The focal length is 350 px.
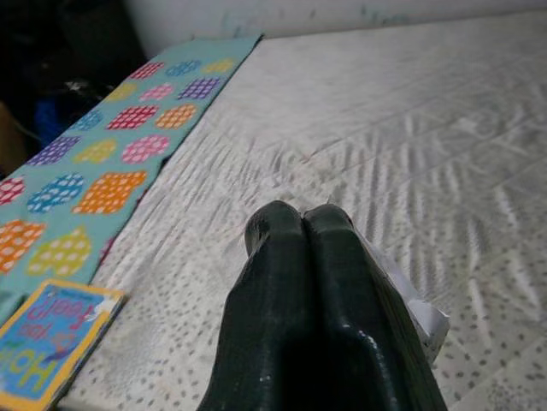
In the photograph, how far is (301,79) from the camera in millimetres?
1047

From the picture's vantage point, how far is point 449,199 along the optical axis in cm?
58.8

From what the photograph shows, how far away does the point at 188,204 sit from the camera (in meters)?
0.714

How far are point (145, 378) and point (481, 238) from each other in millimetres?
517

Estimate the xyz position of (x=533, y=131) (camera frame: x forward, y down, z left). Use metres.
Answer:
(0.679, -0.148, -0.513)

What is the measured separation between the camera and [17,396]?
473mm

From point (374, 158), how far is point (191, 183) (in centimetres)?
39.4

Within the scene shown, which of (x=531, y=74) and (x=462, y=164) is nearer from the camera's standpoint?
(x=462, y=164)

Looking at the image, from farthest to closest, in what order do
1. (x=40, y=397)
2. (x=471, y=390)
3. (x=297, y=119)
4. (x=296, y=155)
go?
1. (x=297, y=119)
2. (x=296, y=155)
3. (x=40, y=397)
4. (x=471, y=390)

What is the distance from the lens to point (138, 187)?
2.588 feet

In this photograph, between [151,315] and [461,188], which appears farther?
[461,188]

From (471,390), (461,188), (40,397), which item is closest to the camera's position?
(471,390)

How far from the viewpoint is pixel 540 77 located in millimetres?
816

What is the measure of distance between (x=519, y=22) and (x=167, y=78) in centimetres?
114.4

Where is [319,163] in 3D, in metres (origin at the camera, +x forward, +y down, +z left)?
(0.726, -0.088, -0.098)

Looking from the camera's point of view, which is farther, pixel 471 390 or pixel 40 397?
pixel 40 397

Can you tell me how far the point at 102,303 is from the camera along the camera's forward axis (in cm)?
56.5

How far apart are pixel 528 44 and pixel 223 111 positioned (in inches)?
33.70

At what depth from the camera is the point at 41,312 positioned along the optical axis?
0.570m

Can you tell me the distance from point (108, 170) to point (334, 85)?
25.44 inches

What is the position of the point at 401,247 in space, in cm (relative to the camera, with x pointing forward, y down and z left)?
(53.5, 6.2, -19.8)

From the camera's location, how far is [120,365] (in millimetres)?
487

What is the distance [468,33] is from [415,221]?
0.839 m
